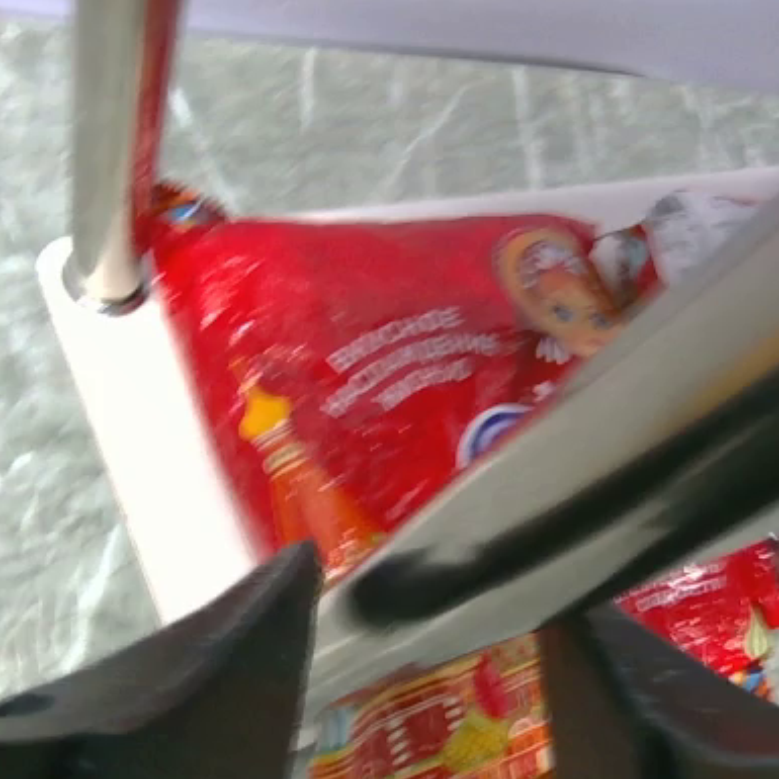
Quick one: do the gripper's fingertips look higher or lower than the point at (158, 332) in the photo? Lower
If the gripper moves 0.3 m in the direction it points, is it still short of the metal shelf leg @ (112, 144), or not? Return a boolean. False
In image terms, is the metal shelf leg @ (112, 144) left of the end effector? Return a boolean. True
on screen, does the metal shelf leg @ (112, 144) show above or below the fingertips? Above
